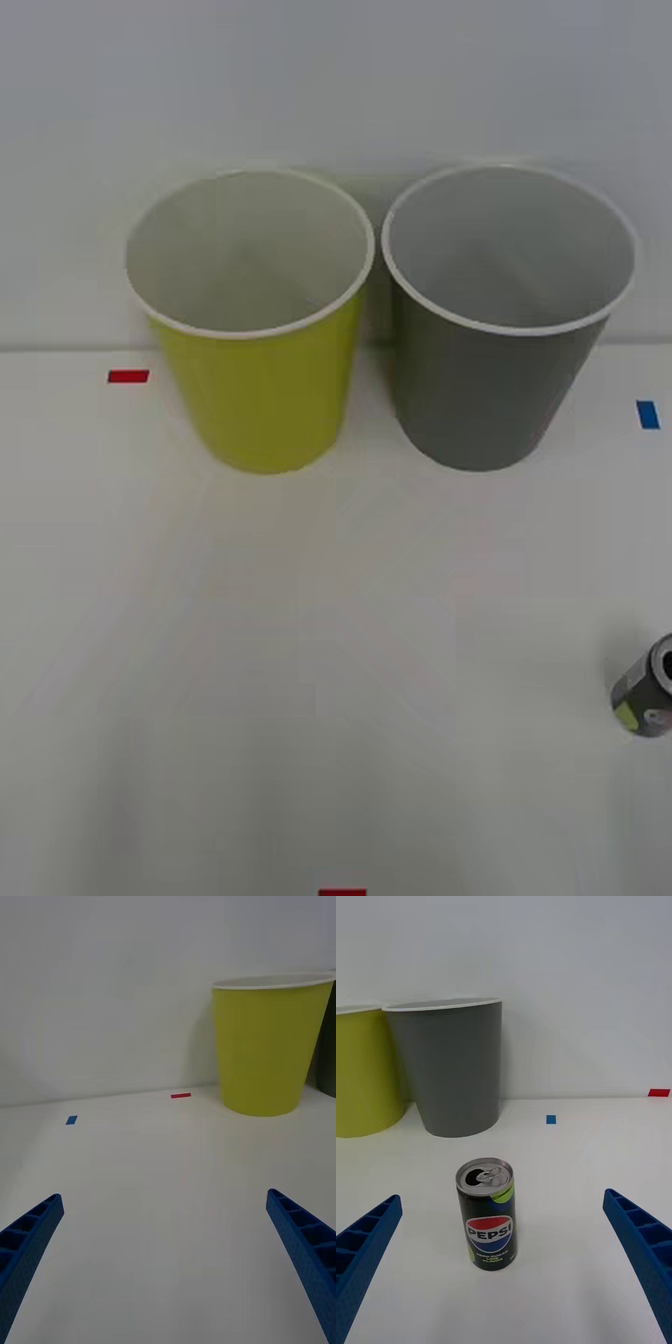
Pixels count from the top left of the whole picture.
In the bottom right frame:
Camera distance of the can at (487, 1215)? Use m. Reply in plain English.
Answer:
The can at (487, 1215) appears at a camera distance of 0.236 meters.
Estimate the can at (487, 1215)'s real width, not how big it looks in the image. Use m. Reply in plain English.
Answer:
The estimated width of the can at (487, 1215) is 0.049 meters.
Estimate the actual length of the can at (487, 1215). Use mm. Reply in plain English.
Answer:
The longest side of the can at (487, 1215) is approximately 112 millimeters.
